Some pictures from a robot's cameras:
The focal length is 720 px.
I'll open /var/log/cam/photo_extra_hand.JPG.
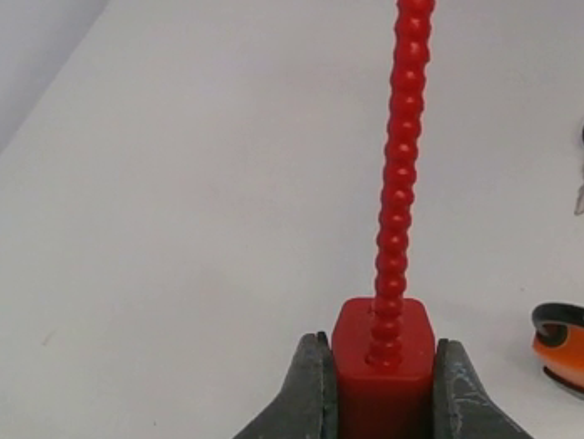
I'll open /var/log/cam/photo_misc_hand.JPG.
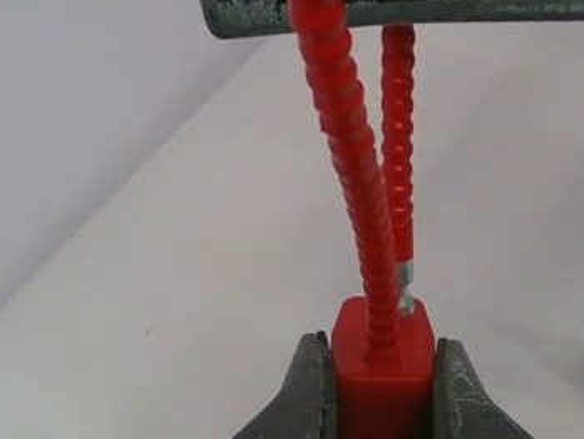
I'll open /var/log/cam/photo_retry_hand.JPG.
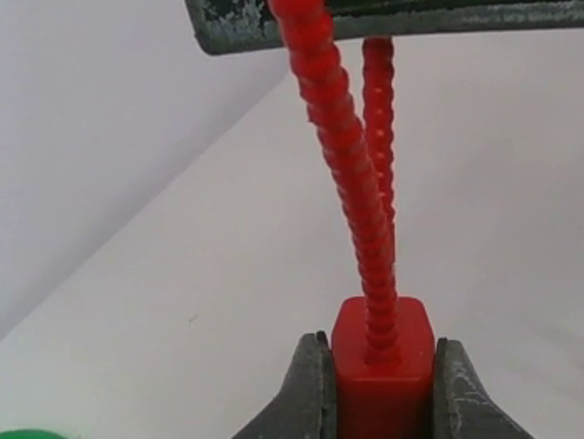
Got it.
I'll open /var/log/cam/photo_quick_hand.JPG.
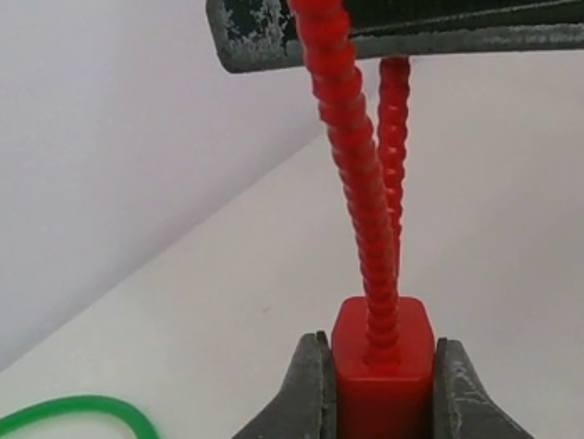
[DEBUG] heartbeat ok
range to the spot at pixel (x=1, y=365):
652 millimetres
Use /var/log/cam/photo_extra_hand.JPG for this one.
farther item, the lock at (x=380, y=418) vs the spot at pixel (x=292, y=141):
the spot at pixel (x=292, y=141)
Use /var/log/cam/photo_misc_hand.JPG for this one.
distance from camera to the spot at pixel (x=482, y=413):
98 millimetres
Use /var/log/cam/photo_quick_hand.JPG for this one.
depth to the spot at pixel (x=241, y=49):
120 millimetres
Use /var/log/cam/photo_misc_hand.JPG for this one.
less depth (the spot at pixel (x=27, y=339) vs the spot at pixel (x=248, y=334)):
the spot at pixel (x=248, y=334)
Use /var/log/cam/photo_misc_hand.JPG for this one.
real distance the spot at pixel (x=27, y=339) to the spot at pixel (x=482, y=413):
529 millimetres
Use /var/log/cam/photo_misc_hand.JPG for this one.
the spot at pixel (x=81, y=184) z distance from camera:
648 millimetres
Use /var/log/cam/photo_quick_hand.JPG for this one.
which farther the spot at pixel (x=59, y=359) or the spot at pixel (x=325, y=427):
the spot at pixel (x=59, y=359)
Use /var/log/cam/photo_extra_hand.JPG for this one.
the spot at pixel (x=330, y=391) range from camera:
111 millimetres
